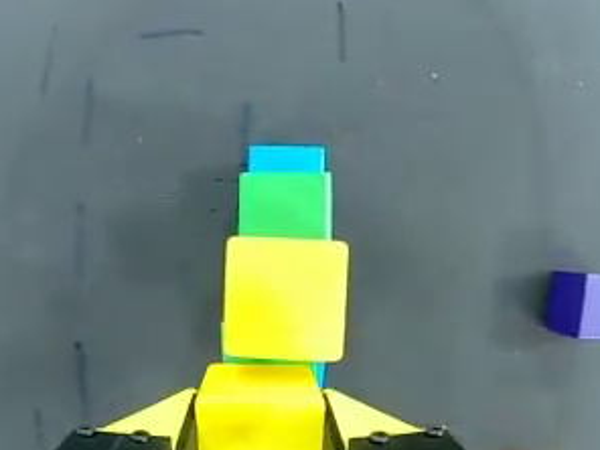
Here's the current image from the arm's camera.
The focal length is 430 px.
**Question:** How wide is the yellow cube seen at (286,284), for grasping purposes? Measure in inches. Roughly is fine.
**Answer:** About 1 in

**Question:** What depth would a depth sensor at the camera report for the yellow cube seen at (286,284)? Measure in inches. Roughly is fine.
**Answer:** About 4 in

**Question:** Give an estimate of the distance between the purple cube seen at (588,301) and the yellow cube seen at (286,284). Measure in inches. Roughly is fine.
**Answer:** About 6 in

